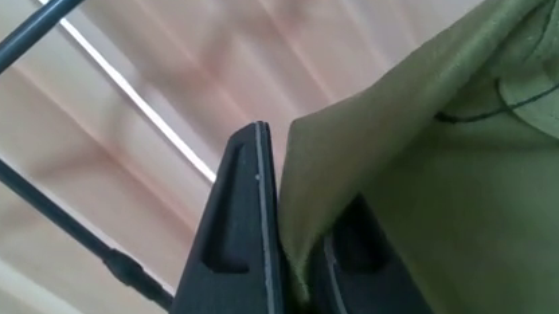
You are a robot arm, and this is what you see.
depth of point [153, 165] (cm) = 78.6
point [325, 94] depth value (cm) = 84.0
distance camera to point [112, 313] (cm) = 89.6
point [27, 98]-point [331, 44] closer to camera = point [27, 98]
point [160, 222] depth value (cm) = 86.4
